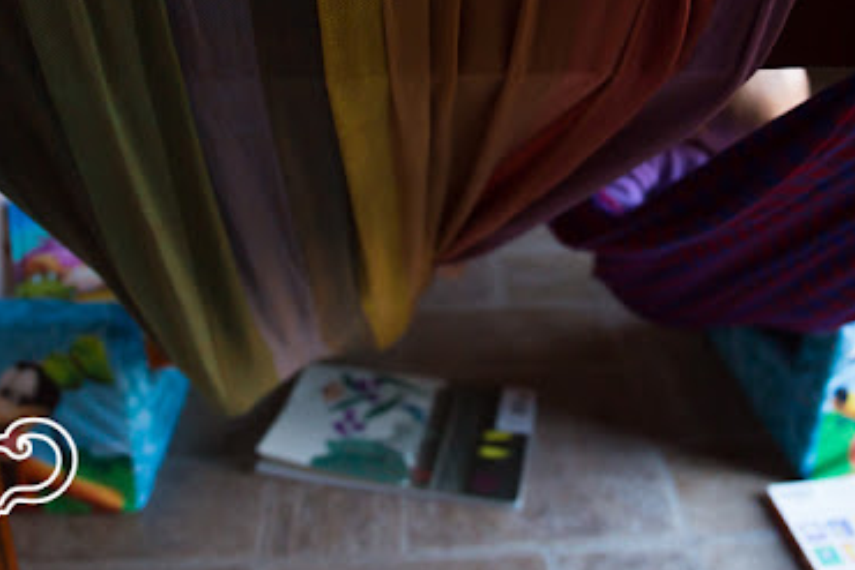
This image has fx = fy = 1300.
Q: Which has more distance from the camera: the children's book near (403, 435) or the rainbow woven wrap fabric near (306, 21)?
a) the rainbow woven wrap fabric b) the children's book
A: b)
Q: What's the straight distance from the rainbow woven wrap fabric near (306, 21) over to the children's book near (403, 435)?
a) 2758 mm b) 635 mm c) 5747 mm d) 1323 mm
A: b)
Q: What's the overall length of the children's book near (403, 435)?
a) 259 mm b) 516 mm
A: a)
